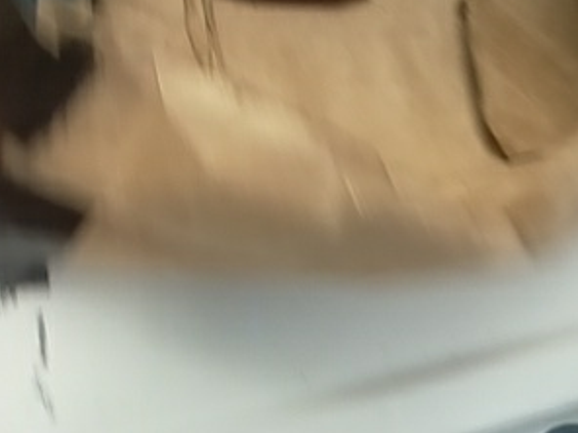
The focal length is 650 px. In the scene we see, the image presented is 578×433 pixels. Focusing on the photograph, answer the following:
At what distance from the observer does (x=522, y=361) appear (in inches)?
9.70

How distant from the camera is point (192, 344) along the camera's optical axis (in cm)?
23.5

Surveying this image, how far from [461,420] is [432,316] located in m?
0.04

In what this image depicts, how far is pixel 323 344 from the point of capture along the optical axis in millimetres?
240

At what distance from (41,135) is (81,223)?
0.05 metres

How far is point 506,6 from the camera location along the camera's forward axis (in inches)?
10.62

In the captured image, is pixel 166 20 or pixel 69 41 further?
pixel 166 20

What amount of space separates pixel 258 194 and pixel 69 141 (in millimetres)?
41

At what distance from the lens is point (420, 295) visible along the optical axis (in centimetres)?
24.6

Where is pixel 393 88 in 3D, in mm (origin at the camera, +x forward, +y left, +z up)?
(260, -41, 51)

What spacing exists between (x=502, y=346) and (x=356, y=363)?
0.188 ft

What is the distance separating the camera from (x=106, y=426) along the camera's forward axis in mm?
227

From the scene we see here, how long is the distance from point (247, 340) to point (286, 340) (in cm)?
1.5

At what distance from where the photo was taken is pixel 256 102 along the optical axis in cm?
12.3

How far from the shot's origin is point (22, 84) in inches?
4.87

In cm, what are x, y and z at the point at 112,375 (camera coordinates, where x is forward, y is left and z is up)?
(23.0, 6.5, -5.8)

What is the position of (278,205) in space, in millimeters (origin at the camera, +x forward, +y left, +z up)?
(123, 2, 2)

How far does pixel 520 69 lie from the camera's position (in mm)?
260

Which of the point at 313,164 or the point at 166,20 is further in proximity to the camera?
the point at 166,20

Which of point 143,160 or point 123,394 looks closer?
point 143,160

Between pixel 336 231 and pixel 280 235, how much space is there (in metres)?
0.01
